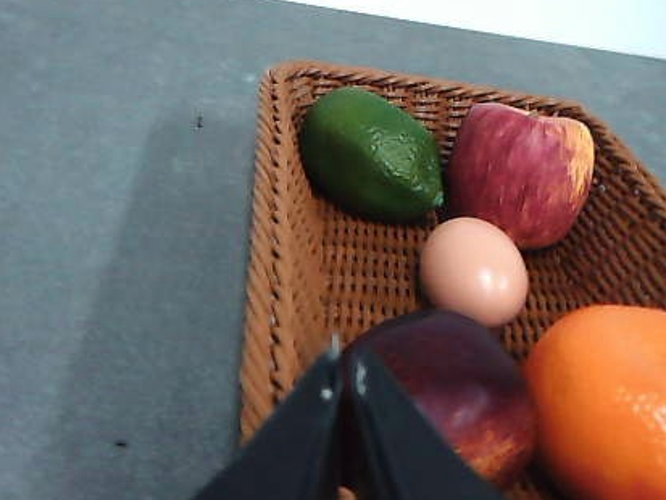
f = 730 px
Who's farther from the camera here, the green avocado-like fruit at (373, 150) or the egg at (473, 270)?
The green avocado-like fruit
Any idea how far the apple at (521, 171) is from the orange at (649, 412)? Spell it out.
One hundred forty-seven millimetres
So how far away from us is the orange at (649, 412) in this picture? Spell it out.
Two hundred twenty millimetres
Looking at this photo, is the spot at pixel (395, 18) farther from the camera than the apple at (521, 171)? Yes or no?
Yes
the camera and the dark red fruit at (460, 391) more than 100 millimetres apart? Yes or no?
Yes
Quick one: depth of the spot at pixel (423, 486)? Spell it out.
Eighty-five millimetres
